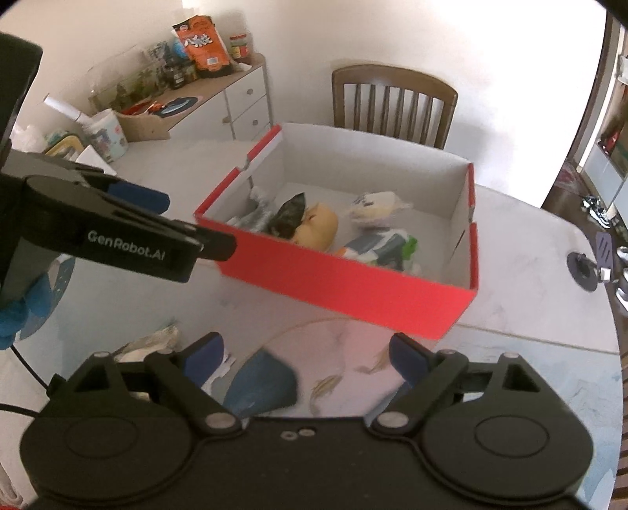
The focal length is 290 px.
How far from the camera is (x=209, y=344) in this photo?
0.359ft

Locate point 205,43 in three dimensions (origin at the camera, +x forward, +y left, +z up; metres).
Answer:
(0.722, 0.351, 0.761)

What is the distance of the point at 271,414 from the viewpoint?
10.34 inches

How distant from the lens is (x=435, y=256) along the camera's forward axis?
0.363 metres

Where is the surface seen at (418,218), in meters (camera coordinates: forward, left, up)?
(0.404, -0.161, 0.074)

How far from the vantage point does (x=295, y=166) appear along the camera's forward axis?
0.437 metres

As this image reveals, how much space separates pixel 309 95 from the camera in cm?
102.9

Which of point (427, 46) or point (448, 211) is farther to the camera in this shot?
point (427, 46)

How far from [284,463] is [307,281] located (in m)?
0.246

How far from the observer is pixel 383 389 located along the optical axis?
0.272m

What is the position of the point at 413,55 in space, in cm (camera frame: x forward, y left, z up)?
(76.5, -36.2, 73.8)

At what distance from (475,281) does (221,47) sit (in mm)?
1009

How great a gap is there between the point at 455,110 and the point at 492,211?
0.713m

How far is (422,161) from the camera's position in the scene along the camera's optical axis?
0.348m

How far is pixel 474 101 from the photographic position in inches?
31.86

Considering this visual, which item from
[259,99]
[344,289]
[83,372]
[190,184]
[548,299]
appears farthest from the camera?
[259,99]

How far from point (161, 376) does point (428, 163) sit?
1.249ft

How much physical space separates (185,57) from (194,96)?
0.300 m

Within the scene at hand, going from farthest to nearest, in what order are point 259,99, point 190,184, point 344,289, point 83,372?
point 259,99 → point 190,184 → point 344,289 → point 83,372

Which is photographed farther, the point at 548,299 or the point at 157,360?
the point at 548,299

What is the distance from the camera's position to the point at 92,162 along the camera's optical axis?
1.291ft

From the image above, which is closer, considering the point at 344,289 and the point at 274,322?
the point at 344,289

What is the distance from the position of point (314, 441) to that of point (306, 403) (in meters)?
0.239
